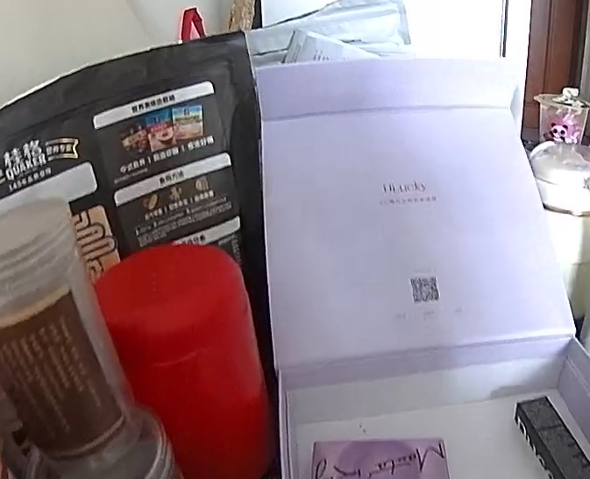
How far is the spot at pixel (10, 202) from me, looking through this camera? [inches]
Approx. 12.8 in.
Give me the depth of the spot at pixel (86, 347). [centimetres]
Approx. 21.5 cm.
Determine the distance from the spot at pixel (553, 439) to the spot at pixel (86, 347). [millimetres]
Approx. 292 mm.
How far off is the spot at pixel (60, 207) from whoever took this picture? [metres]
Approx. 0.209 m.
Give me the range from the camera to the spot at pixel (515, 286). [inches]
Approx. 14.7 in.
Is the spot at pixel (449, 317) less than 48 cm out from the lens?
Yes.
